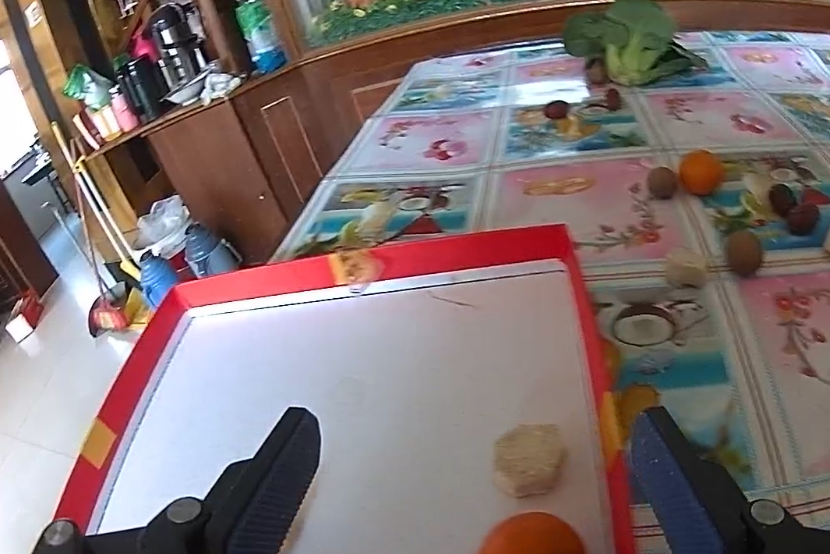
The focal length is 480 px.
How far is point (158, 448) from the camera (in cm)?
20.8
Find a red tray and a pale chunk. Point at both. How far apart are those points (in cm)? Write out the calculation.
Red tray: at (400, 251), depth ≈ 25.8 cm
Pale chunk: at (530, 459), depth ≈ 15.6 cm
Gap in the image plane ≈ 9.8 cm
Depth gap = 25.8 - 15.6 = 10.2 cm
Straight-line distance = √(gap in the image plane² + depth gap²) = √(9.8² + 10.2²) = 14.1 cm
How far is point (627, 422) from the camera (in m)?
0.188
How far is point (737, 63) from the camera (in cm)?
48.5
